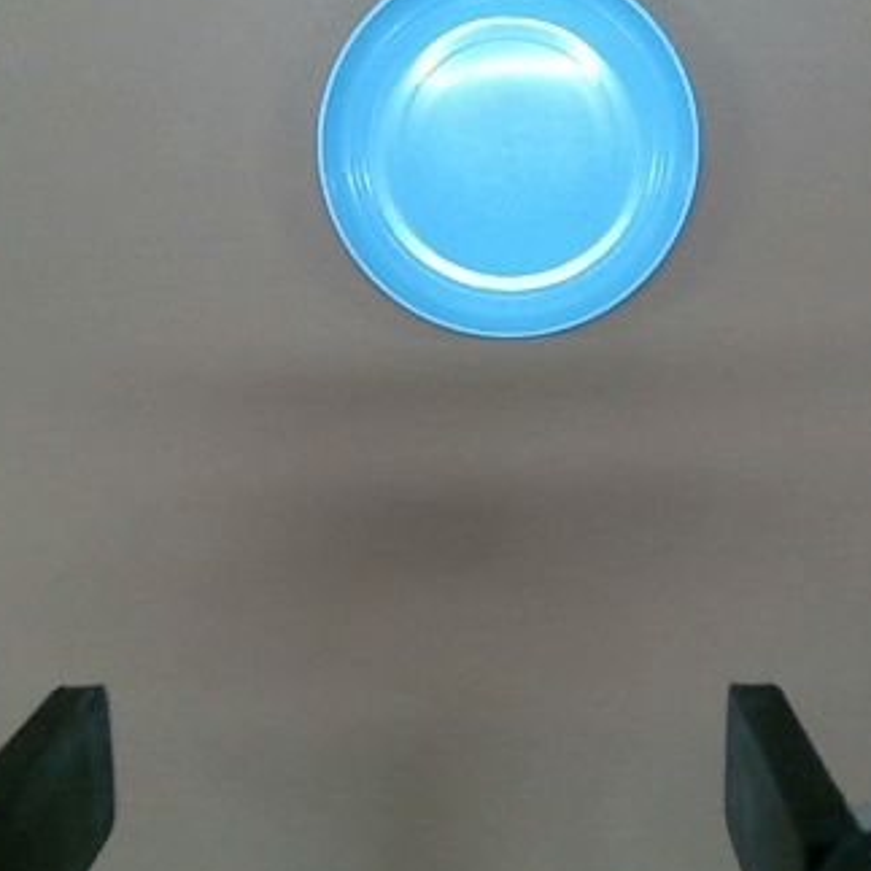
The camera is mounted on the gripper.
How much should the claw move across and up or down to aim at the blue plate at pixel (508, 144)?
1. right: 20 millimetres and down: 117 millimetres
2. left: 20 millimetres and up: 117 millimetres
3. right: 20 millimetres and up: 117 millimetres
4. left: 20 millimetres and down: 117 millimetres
3
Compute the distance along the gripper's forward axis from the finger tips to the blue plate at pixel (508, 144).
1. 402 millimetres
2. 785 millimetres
1
